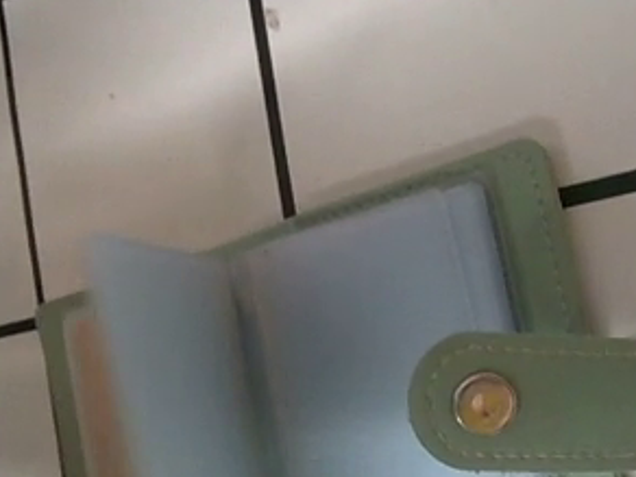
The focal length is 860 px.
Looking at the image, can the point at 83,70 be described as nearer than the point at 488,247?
No

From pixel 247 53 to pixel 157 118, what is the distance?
0.034 metres

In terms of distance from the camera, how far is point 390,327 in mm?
173

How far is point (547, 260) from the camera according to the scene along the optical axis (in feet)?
0.517

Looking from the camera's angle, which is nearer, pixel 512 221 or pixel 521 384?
pixel 521 384

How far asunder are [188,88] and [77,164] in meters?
0.048

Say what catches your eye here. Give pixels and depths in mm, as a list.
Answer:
- flat grey-green bifold card holder [573, 417]: 138 mm

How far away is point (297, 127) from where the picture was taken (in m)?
0.197

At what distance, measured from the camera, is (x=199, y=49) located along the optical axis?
0.216m

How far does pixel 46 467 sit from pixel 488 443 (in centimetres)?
16.8

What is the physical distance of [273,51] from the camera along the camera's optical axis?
0.202 m

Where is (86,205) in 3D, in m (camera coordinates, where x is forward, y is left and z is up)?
(0.244, 0.064, 0.009)

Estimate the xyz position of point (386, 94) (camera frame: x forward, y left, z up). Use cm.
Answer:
(18.2, -1.5, 3.0)

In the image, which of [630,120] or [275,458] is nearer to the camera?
[630,120]

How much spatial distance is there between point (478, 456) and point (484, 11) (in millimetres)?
86

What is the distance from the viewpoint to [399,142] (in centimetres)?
18.0

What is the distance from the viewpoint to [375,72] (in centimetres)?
18.4

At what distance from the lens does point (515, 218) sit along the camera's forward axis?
162 mm
